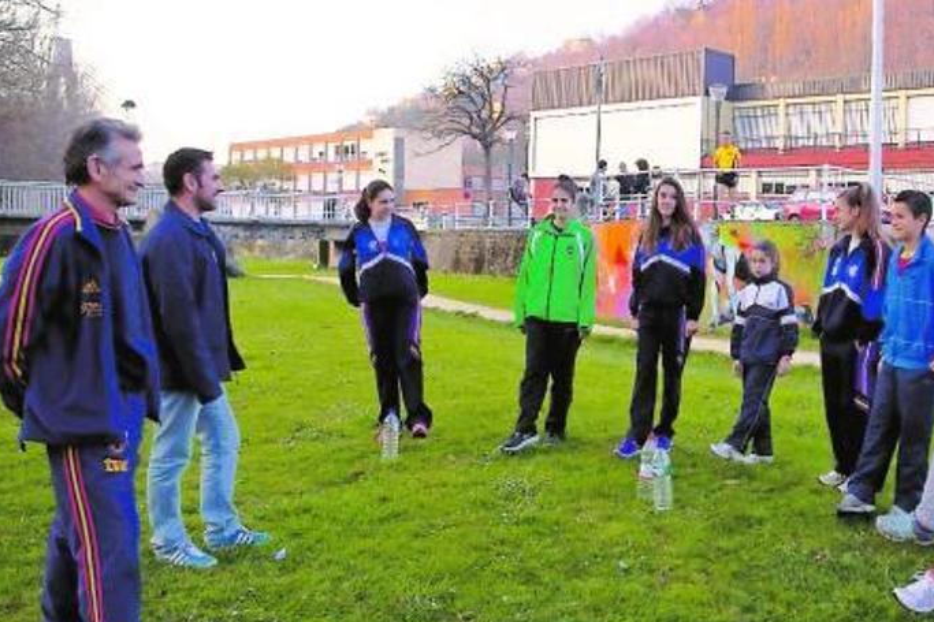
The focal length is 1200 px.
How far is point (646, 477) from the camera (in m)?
7.836
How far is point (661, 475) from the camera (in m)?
7.348
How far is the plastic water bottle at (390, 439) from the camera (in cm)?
888.3
